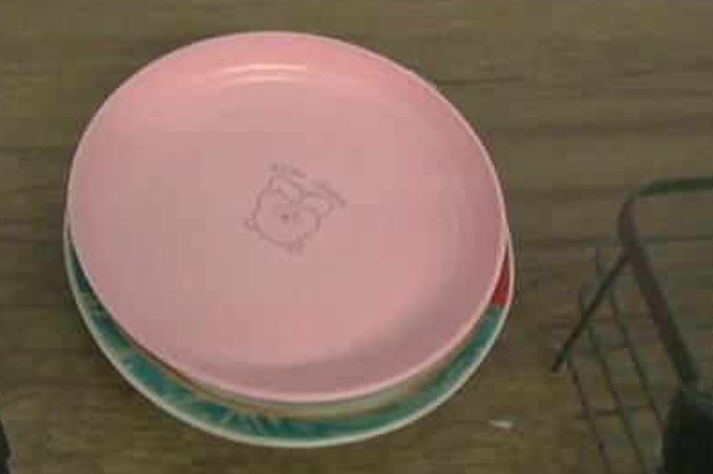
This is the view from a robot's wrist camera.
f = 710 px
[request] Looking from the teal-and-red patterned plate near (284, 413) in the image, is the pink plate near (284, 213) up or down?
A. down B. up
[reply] B.
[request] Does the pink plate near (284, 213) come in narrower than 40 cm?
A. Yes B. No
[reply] A.
